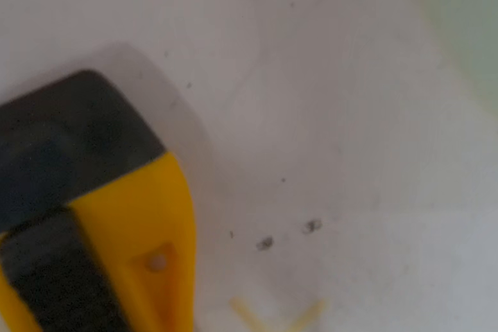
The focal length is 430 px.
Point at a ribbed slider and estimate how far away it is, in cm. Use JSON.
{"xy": [76, 311], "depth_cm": 7.1}
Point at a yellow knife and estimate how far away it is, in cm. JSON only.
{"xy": [124, 324], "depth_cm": 7.4}
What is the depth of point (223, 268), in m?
0.095
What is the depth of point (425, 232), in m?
0.103
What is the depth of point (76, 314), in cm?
7.1
